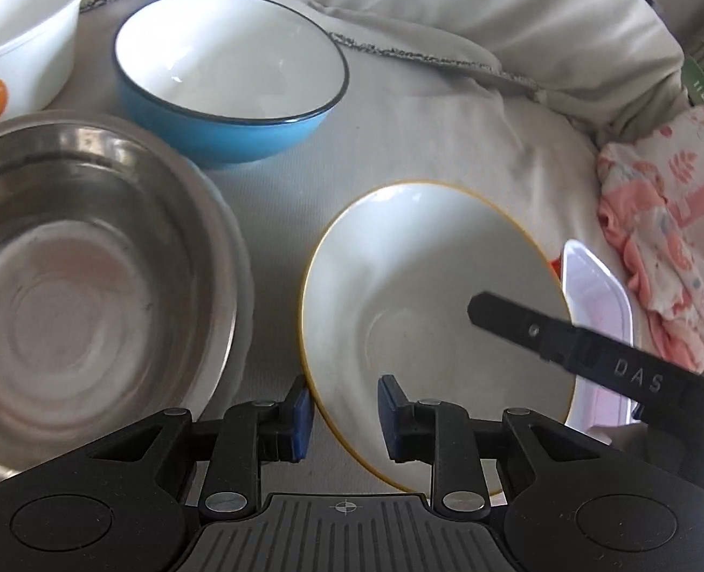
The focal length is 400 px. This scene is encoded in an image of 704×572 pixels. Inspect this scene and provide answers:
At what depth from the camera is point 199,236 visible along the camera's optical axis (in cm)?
15.9

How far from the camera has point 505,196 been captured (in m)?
0.34

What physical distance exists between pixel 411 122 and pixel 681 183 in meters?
0.45

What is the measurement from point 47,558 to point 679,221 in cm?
68.1

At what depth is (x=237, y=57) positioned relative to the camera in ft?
0.77

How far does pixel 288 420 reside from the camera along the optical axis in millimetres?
99

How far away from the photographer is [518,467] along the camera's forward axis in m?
0.08

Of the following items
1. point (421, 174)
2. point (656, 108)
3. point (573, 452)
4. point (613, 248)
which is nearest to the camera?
point (573, 452)

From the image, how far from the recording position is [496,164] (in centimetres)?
35.8

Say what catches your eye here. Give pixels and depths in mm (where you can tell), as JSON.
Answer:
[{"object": "blue bowl", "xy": [230, 77]}, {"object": "steel bowl", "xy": [57, 277], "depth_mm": 160}, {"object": "cloth", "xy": [451, 110], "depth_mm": 363}]

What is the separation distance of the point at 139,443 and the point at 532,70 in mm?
627

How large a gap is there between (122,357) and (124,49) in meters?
0.16

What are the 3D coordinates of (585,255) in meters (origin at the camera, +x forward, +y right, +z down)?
(0.302, 0.198, -0.025)

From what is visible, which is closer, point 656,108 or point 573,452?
point 573,452

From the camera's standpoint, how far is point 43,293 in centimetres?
15.4

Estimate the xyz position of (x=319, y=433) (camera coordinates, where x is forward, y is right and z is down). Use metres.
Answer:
(0.197, -0.016, 0.075)

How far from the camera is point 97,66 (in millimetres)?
223

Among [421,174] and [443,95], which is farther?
[443,95]
